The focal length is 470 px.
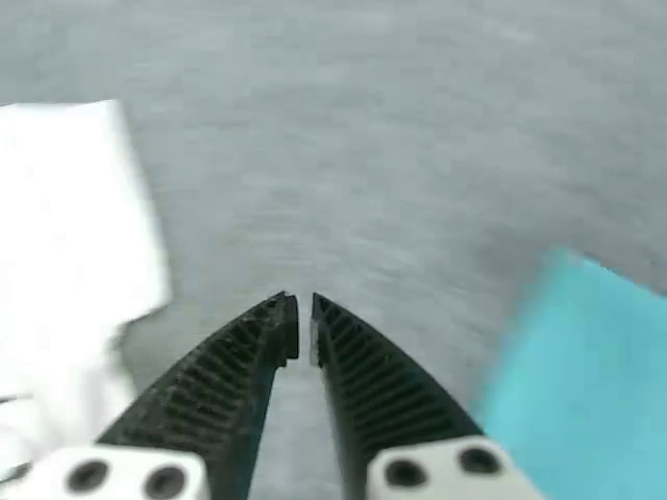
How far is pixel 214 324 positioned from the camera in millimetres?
251

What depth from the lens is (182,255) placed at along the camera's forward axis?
24.6 cm

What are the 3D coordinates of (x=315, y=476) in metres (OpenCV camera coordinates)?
(-0.007, 0.129, 0.263)

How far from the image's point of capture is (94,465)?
7.5 centimetres

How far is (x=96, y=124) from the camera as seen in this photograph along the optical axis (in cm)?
23.5

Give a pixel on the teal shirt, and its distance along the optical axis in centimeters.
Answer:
[584,386], 23.2 centimeters

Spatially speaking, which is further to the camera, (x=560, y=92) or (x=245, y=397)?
(x=560, y=92)

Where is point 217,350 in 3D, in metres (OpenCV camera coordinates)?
(-0.025, 0.024, 0.108)

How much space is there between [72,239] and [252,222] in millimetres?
90

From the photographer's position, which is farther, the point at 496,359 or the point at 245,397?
the point at 496,359

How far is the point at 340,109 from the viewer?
244 mm

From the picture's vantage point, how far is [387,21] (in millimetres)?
242

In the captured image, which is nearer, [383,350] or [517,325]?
[383,350]

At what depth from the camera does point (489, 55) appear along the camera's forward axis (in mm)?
248

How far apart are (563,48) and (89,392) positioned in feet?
1.012

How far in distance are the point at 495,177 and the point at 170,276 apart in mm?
179

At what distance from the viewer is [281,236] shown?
24.9 cm

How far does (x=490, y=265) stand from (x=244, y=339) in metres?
0.180
